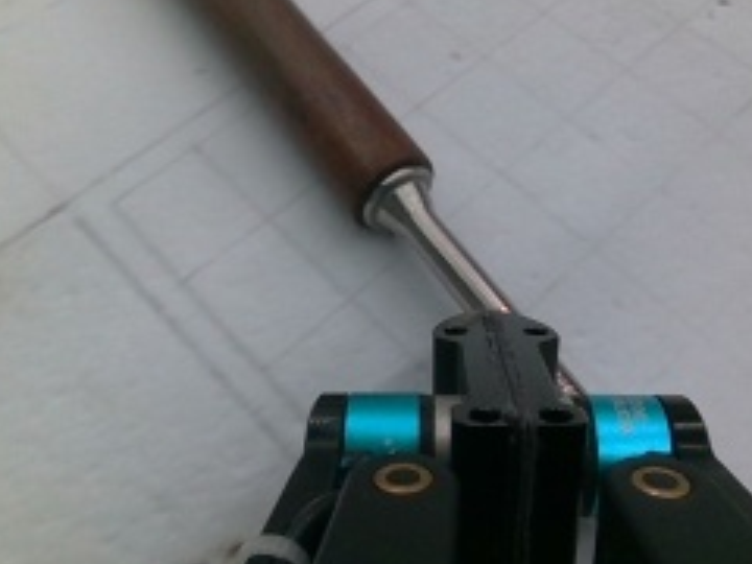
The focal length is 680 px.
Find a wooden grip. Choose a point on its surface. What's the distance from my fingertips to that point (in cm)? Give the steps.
Where the fingertips would meet: at (481, 383), depth ≈ 11.4 cm
Wooden grip: at (355, 139), depth ≈ 12.0 cm
Ahead = object depth - fingertip depth = 12.0 - 11.4 = 0.6 cm
Right of the fingertips ≈ -2.2 cm
Down from the fingertips ≈ -4.3 cm
Total distance = √(ahead² + right² + down²) = √(0.6² + (-2.2)² + (-4.3)²) = 4.9 cm
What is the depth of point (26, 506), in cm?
10.5
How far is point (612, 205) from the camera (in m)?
0.129
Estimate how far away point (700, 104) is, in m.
0.140
